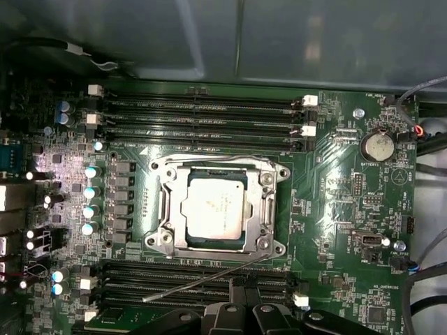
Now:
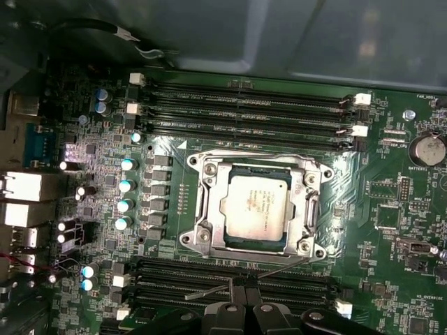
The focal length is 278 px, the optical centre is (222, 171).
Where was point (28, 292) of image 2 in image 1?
[3, 299]
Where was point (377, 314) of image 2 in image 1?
[337, 305]
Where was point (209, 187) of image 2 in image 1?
[170, 190]
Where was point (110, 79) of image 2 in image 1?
[72, 91]
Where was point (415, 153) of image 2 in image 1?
[365, 149]
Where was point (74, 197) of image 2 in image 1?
[42, 206]
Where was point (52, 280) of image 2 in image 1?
[23, 286]
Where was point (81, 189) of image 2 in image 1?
[47, 197]
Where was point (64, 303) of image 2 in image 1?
[37, 307]
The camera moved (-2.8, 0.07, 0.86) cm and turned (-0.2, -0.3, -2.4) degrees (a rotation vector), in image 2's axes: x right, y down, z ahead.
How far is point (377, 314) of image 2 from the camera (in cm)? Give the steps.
Same point in image 1: (337, 305)
Lens distortion: small
Without the rotation = (337, 305) rotated by (0.2, 0.3, 2.4) degrees = (333, 309)
Shift in x = 333 − 377 = -44 px
Pixels from centre = 333 − 222 = 111 px
Depth = (focal length × move right − pixels from centre × move ahead) / shift = (278 × (-2.8) − 111 × 0.86) / (-44) = (-778.4 − 95.46) / (-44) = -873.86 / (-44) = 19.9 cm
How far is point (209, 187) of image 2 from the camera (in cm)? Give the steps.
Same point in image 1: (170, 190)
Lens distortion: small
Without the rotation = (170, 190) rotated by (0.2, 0.3, 2.4) degrees = (171, 187)
Shift in x = 171 − 209 = -38 px
Pixels from centre = 171 − 222 = -51 px
Depth = (focal length × move right − pixels from centre × move ahead) / shift = (278 × (-2.8) − (-51) × 0.86) / (-38) = (-778.4 − (-43.86)) / (-38) = -734.54 / (-38) = 19.3 cm
